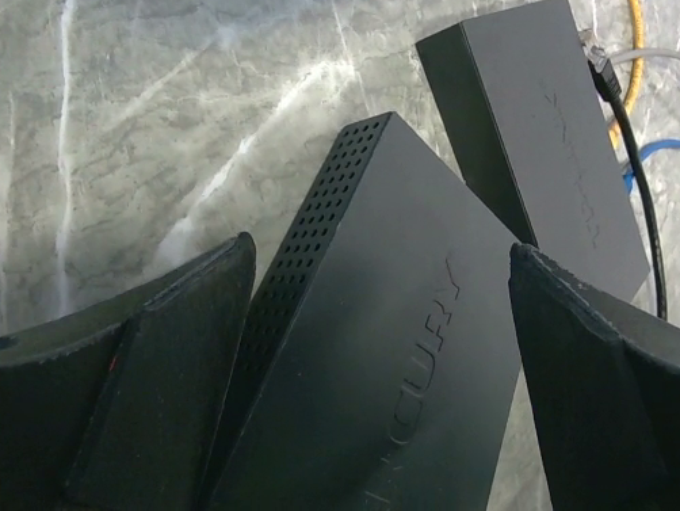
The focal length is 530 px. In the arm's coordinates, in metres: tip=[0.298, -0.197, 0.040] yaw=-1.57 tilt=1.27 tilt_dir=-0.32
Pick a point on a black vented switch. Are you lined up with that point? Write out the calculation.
Black vented switch: pixel (377, 369)
Spot straight below the gripper: (369, 253)
Error right in the image ≈ 0.004 m
Error up in the image ≈ -0.032 m
Image right, in the arm's axes = (cos(yaw), sin(yaw)) = (cos(-1.57), sin(-1.57)) = (0.001, -1.000)
Image up, in the arm's axes = (-sin(yaw), cos(yaw)) = (1.000, 0.001)
Move = error right × image right + error up × image up = 0.004 × (0.001, -1.000) + (-0.032) × (1.000, 0.001) = (-0.032, -0.004) m
Target = tip + move = (0.298, -0.197) + (-0.032, -0.004) = (0.266, -0.201) m
Distance to move = √((-0.032)² + (-0.004)²) = 0.032 m
Lined up (within 0.02 m)? 0.032 ≥ 0.02, so no
